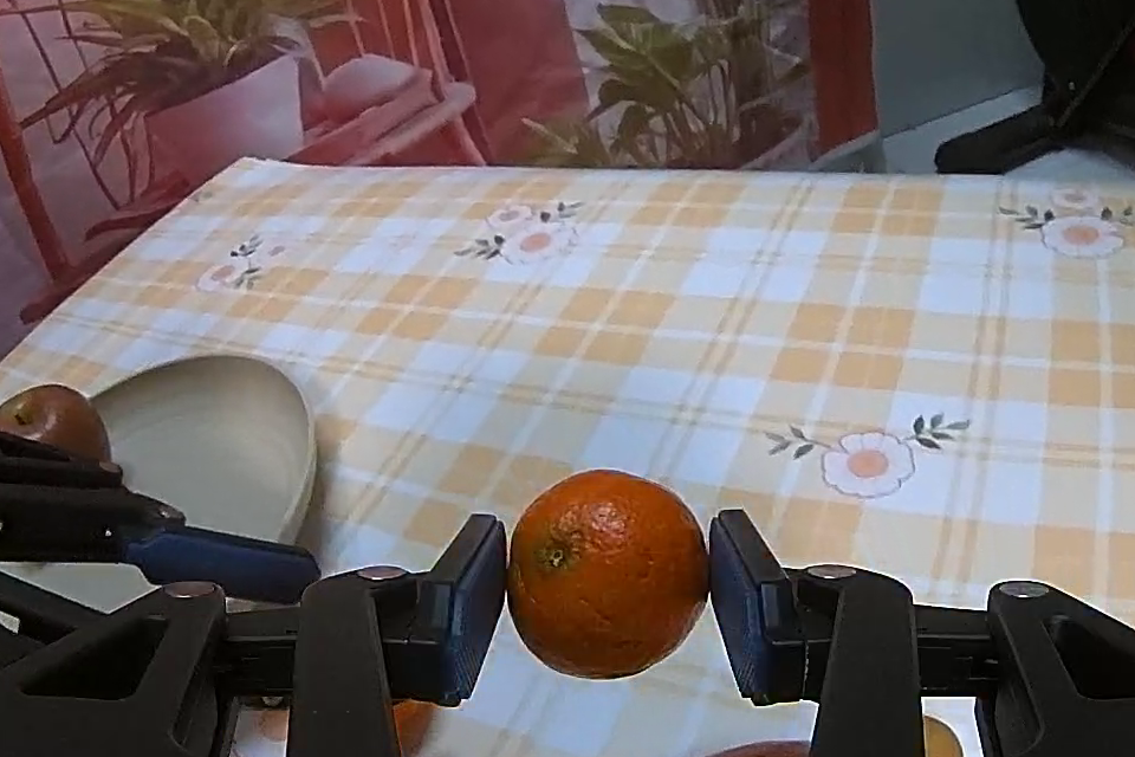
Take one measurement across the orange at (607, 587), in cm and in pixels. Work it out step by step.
Real size ≈ 3.4 cm
Edge pixels: (607, 471), (607, 677)
Size in the image = 677 - 471 = 206 px
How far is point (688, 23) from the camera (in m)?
0.882
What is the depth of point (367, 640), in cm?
8.4
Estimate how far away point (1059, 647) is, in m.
0.080
